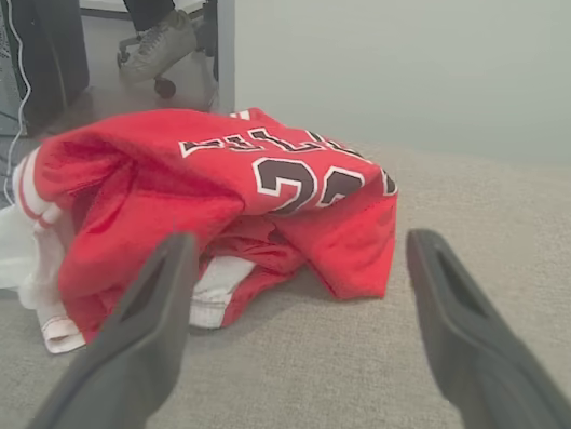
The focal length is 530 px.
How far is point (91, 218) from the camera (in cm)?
26.8
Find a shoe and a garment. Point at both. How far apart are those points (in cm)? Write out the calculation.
Shoe: at (168, 40), depth: about 172.5 cm
Garment: at (284, 202), depth: about 26.8 cm
Gap in the image plane: about 70.8 cm
Depth gap = 172.5 - 26.8 = 145.7 cm
Distance = sqrt(gap in the image plane^2 + depth gap^2) = sqrt(70.8^2 + 145.7^2) = 162.0 cm
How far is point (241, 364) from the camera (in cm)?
28.2
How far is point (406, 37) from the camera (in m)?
0.813
